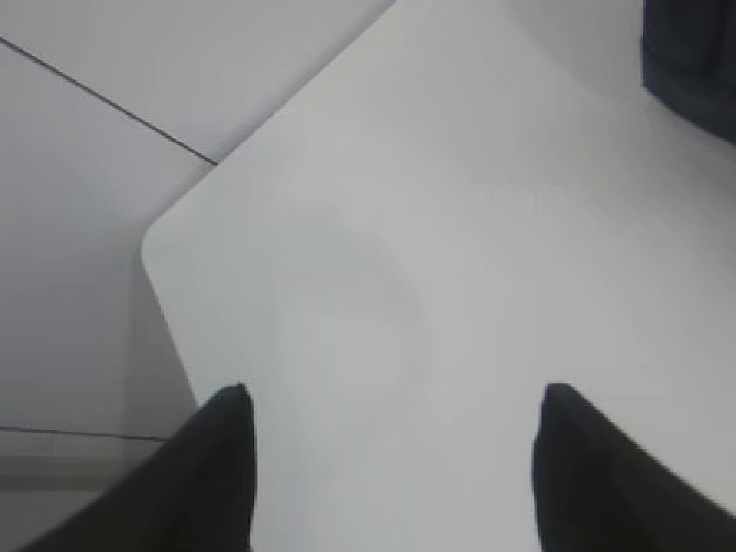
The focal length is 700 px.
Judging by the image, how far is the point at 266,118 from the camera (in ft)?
2.05

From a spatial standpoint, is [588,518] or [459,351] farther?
[459,351]

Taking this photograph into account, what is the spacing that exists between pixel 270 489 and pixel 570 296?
0.816ft

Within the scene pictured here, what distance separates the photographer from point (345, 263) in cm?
53.5

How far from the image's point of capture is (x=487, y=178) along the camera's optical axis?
0.50m

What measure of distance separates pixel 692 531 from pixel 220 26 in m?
0.53

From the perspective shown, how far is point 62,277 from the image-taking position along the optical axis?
662 millimetres

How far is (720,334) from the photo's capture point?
15.90 inches

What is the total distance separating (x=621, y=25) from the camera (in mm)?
486

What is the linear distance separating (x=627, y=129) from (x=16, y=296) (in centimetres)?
53.8

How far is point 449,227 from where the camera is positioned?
0.50 m

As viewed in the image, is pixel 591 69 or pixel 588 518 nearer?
pixel 588 518

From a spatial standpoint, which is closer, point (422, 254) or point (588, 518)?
point (588, 518)

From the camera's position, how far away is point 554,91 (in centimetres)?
49.5

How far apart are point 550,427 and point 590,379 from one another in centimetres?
34.4

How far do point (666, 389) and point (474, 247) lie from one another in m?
0.15

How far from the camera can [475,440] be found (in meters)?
0.45

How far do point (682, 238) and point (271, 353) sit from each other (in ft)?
0.98

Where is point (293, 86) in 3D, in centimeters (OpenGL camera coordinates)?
(-6.5, 16.6, -61.2)

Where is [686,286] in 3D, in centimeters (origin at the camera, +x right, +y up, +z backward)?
(18.9, -0.6, -42.0)

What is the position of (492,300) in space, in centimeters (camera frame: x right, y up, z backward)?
(8.4, -1.6, -47.3)
